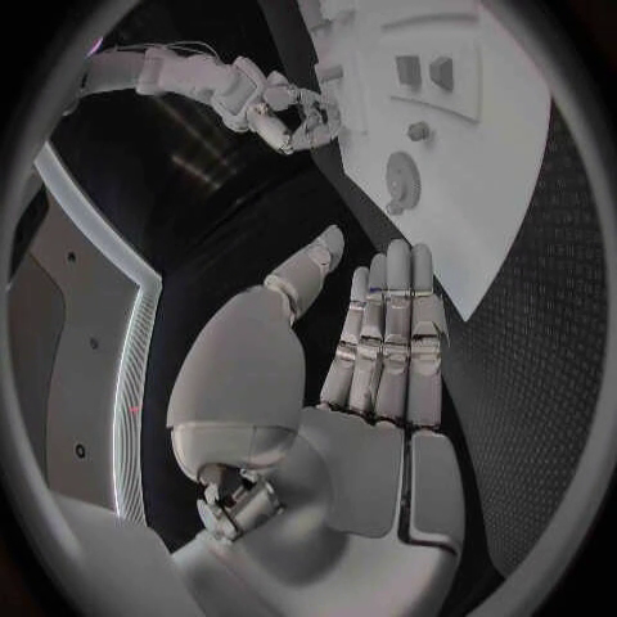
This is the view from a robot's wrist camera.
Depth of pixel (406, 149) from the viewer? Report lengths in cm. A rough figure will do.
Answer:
Maybe 16 centimetres.
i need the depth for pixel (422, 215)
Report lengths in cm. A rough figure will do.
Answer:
About 19 centimetres.
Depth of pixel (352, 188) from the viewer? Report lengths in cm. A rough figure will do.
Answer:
About 43 centimetres from the camera.
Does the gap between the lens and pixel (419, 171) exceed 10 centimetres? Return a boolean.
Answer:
true
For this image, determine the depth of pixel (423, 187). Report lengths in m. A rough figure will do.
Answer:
Roughly 0.16 metres.
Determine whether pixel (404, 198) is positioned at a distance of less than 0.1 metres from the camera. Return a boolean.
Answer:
false
